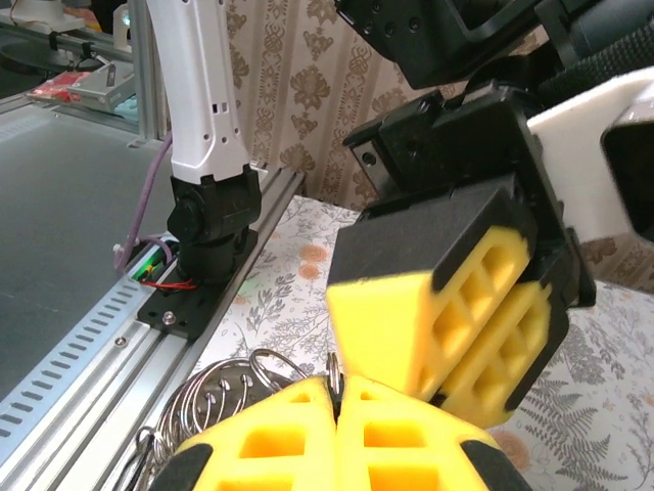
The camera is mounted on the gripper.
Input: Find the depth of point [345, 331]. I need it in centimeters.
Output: 10.3 centimeters
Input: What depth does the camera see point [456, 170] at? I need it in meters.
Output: 0.127 meters
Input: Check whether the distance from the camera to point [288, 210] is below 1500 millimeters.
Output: yep
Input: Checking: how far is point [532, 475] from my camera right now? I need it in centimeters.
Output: 37.2 centimeters
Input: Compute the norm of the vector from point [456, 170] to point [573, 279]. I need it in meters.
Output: 0.053 meters
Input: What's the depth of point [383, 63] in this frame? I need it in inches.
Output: 24.2 inches
